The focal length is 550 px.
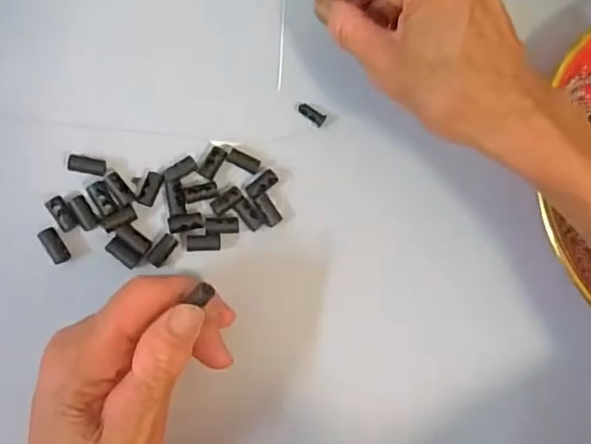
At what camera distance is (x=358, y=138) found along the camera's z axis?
0.32 metres

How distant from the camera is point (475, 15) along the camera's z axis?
0.777 feet

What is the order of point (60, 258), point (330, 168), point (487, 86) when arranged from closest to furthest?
point (487, 86)
point (60, 258)
point (330, 168)

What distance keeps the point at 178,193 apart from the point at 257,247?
0.05m

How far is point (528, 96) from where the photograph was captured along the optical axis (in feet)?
0.79

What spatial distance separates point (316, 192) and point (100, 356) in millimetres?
147

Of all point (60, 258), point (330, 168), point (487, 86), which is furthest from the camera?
point (330, 168)

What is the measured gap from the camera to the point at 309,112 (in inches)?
12.38

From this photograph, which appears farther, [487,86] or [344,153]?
[344,153]

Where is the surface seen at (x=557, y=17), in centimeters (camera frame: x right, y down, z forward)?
(17.3, -13.5, 36.6)

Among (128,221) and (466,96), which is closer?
(466,96)

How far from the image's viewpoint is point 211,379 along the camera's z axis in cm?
29.2

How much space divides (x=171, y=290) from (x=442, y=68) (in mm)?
153

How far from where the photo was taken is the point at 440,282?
33.8 centimetres

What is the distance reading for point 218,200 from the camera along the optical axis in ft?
0.98

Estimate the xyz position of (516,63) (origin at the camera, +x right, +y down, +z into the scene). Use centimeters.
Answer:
(9.7, -7.0, 24.4)

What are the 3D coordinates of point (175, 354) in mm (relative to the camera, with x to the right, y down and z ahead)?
(-50, 55, 231)

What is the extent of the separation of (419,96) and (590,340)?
0.19 metres

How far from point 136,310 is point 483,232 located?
20.8cm

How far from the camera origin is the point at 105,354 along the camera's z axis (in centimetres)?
22.6

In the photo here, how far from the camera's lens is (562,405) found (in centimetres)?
33.4

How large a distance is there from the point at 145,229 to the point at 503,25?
0.651 feet

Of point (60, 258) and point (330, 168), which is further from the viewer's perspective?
point (330, 168)
